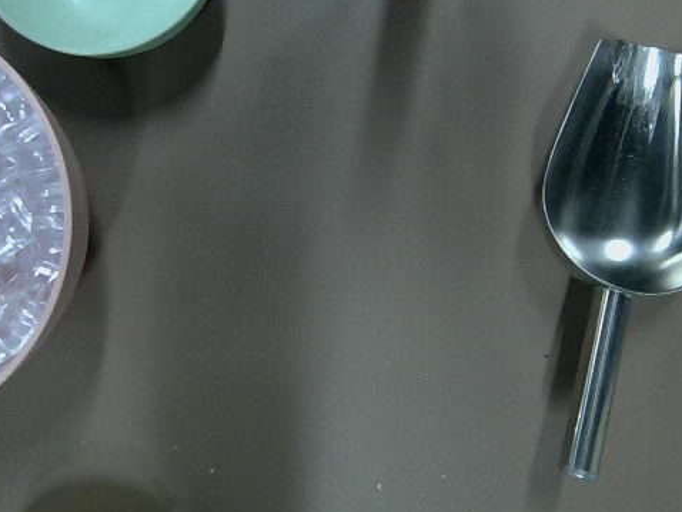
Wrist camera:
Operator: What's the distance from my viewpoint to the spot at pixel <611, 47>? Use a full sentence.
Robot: Looking through the camera, the spot at pixel <611, 47> is about 37.1 cm away.
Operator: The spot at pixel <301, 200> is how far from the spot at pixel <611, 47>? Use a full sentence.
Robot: The vector from the spot at pixel <611, 47> to the spot at pixel <301, 200> has a length of 19.6 cm.
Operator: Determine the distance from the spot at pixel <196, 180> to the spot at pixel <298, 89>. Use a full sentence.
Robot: The spot at pixel <196, 180> and the spot at pixel <298, 89> are 8.1 cm apart.
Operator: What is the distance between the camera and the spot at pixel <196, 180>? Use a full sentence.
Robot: From the lens, the spot at pixel <196, 180> is about 38.8 cm away.
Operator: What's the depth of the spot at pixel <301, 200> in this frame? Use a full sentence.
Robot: The depth of the spot at pixel <301, 200> is 38.7 cm.
